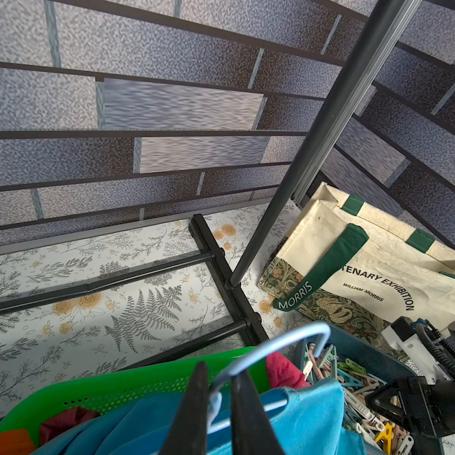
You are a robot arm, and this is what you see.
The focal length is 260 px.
### Tell me which way, left or right, the TCP should go for the dark green strap at (352, 239). Answer in JSON.
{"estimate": "right"}

### Tell me which way, left or right, the TCP should go for the green basket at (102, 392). Answer in JSON.
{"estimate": "left"}

### Estimate depth: the dark green strap at (352, 239). Report lengths in meters. Answer in JSON.
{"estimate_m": 0.438}

### What distance along the pointing axis separates the jaws from the green basket? Report lengths in meters. Answer in JSON.
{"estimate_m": 0.129}

